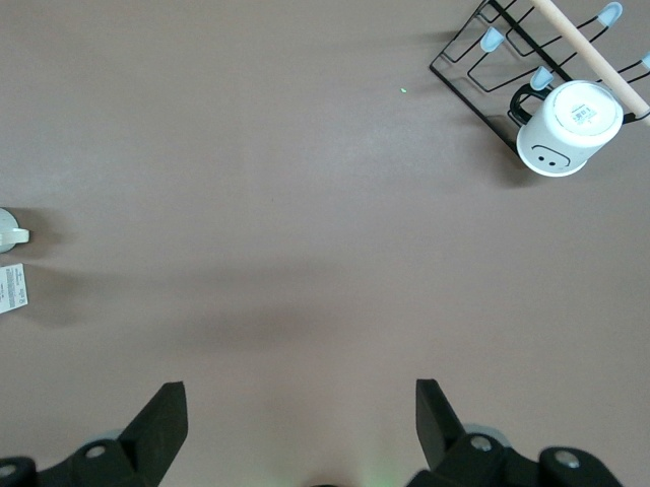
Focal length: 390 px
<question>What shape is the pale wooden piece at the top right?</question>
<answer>It is a long, straight rod.</answer>
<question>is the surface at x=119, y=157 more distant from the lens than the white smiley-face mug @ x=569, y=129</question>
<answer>Yes.</answer>
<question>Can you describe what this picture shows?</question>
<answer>A white mug with a simple face hangs on a black wire rack at the top right of a plain grey-beige surface, with black gripper fingers at the bottom and two pale objects at the left edge.</answer>
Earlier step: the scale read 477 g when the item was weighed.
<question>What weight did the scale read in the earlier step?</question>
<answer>The scale read 477 g.</answer>
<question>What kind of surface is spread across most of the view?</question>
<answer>A plain grey-beige surface</answer>
